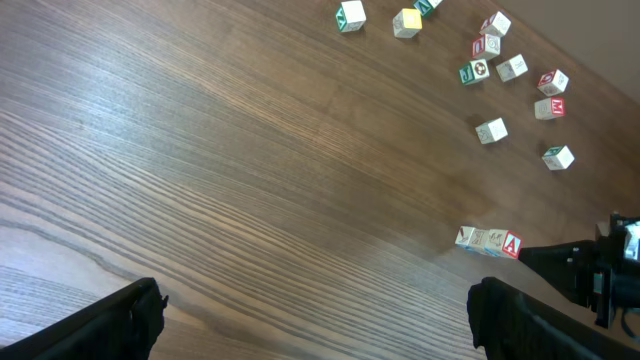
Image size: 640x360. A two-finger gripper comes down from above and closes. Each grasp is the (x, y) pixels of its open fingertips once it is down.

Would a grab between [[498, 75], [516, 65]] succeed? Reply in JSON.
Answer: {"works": true}

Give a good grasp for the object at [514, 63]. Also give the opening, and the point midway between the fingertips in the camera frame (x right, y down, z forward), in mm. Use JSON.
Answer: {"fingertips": [[505, 53], [515, 85]], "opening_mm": 58, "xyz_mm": [330, -193, 557]}

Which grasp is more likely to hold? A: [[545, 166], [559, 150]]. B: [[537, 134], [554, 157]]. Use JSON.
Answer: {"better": "A", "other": "finger_hits_object"}

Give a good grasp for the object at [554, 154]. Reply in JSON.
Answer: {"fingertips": [[544, 170], [559, 144]]}

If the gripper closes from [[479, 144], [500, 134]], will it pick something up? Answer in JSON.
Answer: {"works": true}

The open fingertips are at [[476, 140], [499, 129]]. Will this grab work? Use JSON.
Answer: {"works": true}

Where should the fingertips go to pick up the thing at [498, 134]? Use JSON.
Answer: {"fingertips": [[482, 148], [486, 115]]}

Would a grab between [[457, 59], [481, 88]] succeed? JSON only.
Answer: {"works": true}

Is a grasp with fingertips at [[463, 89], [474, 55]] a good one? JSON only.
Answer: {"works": false, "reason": "blocked"}

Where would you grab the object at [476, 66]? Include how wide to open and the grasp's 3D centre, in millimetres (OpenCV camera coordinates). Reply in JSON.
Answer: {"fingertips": [[464, 57], [474, 92]], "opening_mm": 59, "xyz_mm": [245, -174, 530]}

